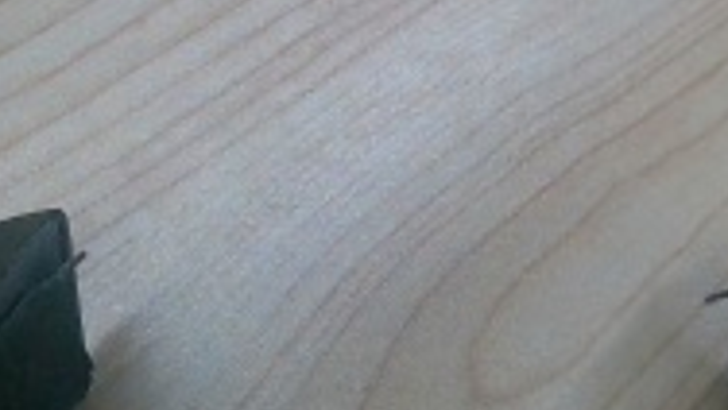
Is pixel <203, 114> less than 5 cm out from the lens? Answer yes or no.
No

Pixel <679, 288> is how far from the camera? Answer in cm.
10.6

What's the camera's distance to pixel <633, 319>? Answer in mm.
104

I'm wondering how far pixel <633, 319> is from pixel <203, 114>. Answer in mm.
63

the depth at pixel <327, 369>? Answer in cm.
9.9

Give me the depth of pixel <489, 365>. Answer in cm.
10.0

